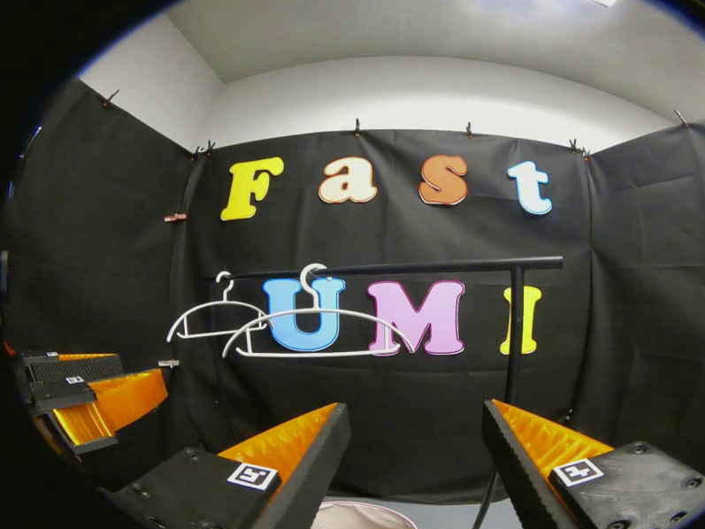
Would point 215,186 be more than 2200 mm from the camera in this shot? nope
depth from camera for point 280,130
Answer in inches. 52.8 in
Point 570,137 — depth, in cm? 108.7 cm
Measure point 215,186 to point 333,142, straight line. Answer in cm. 60.9 cm
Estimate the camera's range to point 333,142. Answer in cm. 122.4 cm
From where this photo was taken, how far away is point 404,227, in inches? 43.5 in
